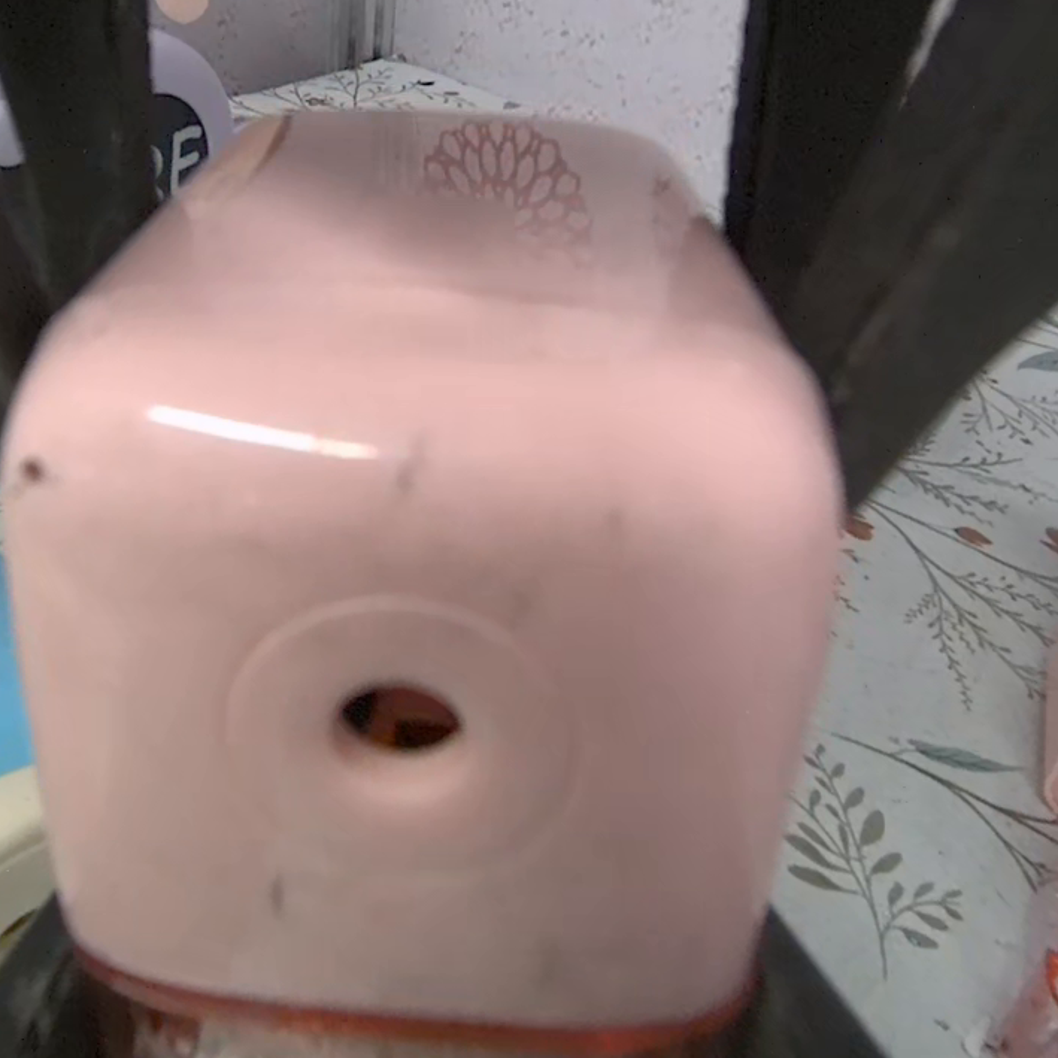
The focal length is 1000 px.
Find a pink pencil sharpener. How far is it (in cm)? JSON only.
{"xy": [424, 463], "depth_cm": 5.7}
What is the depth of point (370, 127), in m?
0.09
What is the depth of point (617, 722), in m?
0.06
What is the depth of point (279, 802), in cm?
6.5
